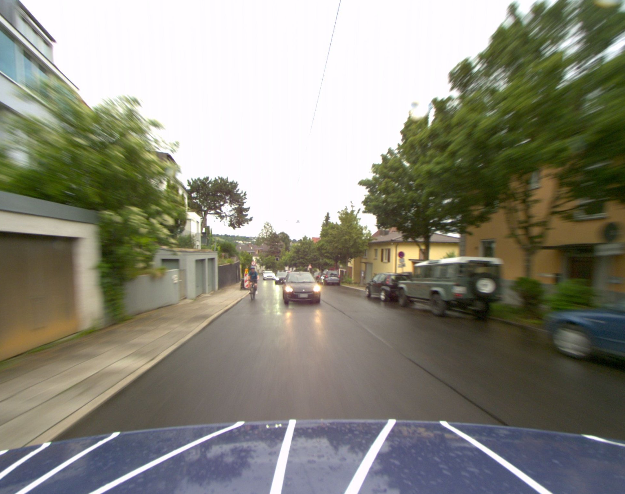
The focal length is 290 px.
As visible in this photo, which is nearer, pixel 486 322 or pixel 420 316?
pixel 486 322

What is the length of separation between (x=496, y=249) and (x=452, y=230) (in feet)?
11.0

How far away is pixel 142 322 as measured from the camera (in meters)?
8.40

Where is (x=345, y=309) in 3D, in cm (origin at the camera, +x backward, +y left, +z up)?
(-1185, -128, -254)

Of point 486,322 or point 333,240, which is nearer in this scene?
point 486,322

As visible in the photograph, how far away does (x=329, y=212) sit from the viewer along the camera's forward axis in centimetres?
6510

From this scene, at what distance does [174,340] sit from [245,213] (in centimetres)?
3755

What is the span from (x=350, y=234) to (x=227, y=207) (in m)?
18.0

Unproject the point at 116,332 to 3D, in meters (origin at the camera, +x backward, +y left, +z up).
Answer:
(-7.10, 5.08, -2.21)

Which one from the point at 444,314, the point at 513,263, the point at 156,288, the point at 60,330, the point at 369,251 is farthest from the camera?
the point at 369,251

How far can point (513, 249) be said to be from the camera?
15.3m

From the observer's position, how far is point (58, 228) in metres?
5.72

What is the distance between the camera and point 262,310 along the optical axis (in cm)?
1163

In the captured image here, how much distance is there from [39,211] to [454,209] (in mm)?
14144

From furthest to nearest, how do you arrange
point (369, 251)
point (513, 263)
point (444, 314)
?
point (369, 251)
point (513, 263)
point (444, 314)

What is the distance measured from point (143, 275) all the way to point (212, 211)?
111 feet

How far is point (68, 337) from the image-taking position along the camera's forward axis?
5966mm

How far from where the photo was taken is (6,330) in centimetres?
457

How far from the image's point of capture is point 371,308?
42.0 feet

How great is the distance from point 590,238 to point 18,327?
17.1 m

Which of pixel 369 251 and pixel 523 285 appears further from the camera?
pixel 369 251

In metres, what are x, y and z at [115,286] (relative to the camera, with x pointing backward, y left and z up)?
(-7.53, 5.31, -1.06)

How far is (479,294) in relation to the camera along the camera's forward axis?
9.16 metres
